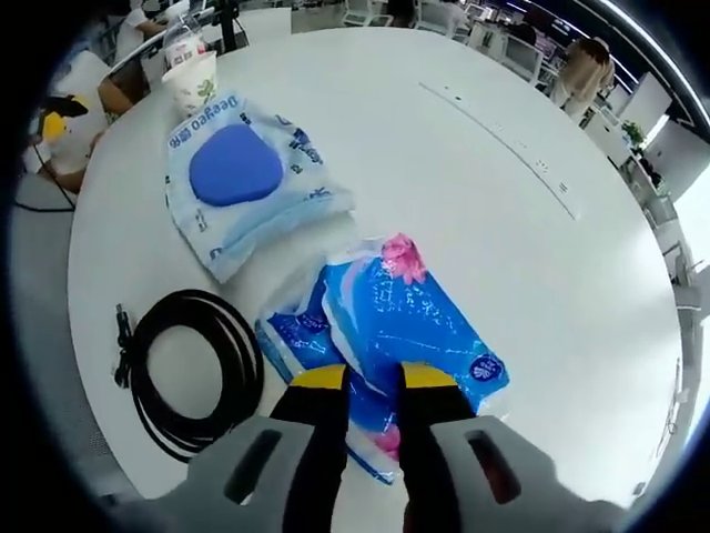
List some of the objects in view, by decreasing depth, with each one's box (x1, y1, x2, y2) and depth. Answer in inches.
1. blue rounded object: [189, 124, 283, 207]; 6.1 in
2. light blue plastic packet: [165, 92, 354, 283]; 6.0 in
3. light blue plastic packet: [323, 234, 509, 412]; 4.4 in
4. light blue plastic packet: [255, 261, 400, 484]; 4.3 in

